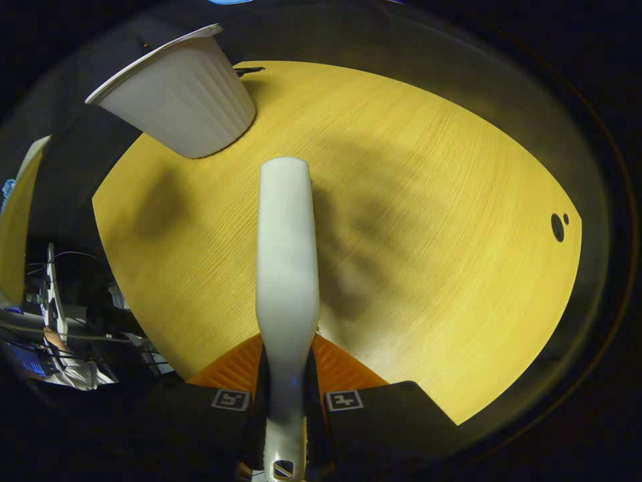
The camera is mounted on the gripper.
Please report the distance between the lens and the spot at pixel (293, 349). [centimetres] Leave out the unit.
10.1
Please report the distance between the lens and the spot at pixel (294, 112). [centimetres] Leave out the unit.
25.9
Please report the distance between the lens and the spot at pixel (239, 233). [centimetres] Leave out the unit.
24.2
Please report the distance between the lens and the spot at pixel (148, 254). [centimetres] Leave out the unit.
25.6
Please report the distance between the lens and the spot at pixel (197, 285). [centimetres] Leave out the unit.
24.0
Please report the distance between the lens and the spot at pixel (281, 291). [centimetres] Leave out the unit.
10.5
From the camera, how far is the spot at pixel (342, 138), in centimetres? Leave out the unit.
24.5
